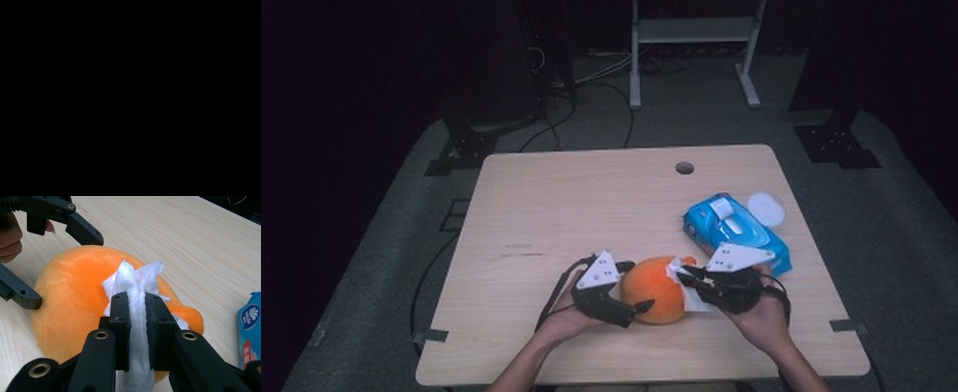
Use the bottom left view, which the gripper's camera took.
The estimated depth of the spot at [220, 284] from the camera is 290 mm.
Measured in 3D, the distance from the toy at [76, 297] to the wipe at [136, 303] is 43 mm.
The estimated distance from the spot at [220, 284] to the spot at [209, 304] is 51 mm.
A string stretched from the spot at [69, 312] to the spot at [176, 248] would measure 278 mm.
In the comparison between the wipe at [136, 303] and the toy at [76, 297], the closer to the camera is the wipe.
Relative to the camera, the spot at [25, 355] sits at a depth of 184 mm.
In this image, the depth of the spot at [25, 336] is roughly 197 mm.
